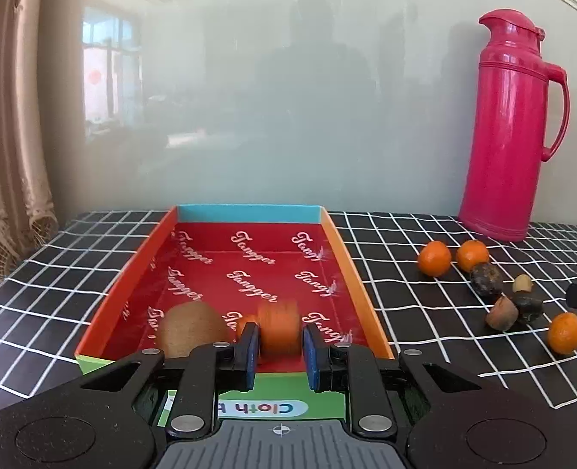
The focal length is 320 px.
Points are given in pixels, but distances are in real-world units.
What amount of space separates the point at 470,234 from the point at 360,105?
0.877ft

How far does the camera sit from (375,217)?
1.605ft

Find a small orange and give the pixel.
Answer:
(244, 326)

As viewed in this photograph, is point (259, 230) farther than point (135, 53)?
No

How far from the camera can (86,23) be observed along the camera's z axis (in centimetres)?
40.2

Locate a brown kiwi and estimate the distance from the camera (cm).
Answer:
(192, 329), 17.9 cm

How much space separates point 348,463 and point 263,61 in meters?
0.518

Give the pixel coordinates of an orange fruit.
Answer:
(279, 329)

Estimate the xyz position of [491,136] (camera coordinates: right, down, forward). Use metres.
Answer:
(0.313, -0.157, 0.408)

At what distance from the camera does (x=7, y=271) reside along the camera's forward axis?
1.348 feet

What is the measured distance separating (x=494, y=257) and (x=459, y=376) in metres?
0.386

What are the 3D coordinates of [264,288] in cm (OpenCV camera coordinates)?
(-2.3, 5.1, 30.0)

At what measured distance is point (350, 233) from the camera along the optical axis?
0.433 meters

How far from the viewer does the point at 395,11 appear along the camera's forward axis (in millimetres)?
414

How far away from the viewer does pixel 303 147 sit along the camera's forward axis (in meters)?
0.508

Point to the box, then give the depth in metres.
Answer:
(357, 284), 0.213 metres

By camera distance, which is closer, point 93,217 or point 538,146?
point 538,146

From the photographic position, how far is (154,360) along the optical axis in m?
0.084

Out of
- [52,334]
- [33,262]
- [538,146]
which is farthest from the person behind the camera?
[538,146]

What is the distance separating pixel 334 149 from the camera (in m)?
0.510

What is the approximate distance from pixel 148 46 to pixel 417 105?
46.0 centimetres
